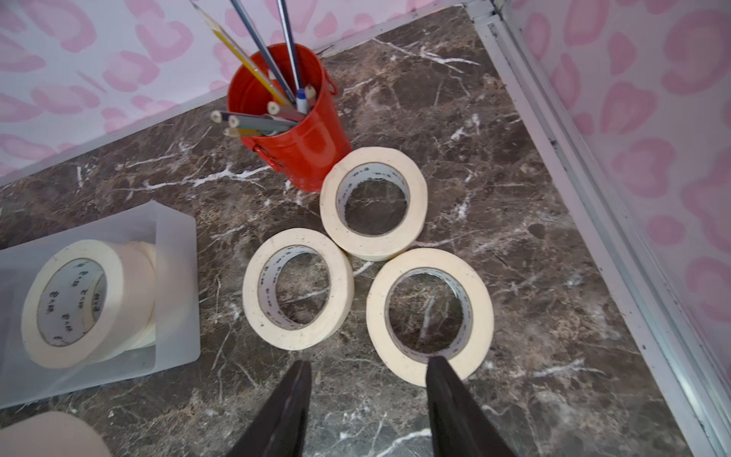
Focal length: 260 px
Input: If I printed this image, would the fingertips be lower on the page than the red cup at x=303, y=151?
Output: Yes.
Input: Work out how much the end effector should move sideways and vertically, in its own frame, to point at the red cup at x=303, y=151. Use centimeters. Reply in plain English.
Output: The sideways and vertical offset from the gripper's axis to the red cup at x=303, y=151 is 5.9 centimeters to the left and 4.0 centimeters up.
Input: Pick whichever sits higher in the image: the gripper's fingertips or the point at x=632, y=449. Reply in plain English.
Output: The gripper's fingertips are higher in the image.
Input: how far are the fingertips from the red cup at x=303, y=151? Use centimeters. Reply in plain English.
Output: Distance from the claw tips to the red cup at x=303, y=151 is estimated at 20.1 centimeters.
